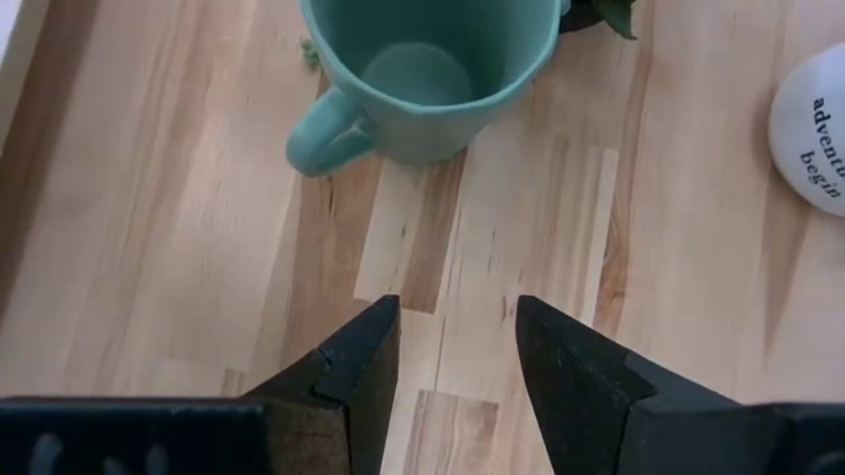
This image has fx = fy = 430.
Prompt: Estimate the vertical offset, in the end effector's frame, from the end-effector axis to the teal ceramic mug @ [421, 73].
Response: Up by 0.062 m.

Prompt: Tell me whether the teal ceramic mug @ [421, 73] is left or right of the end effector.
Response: Left.

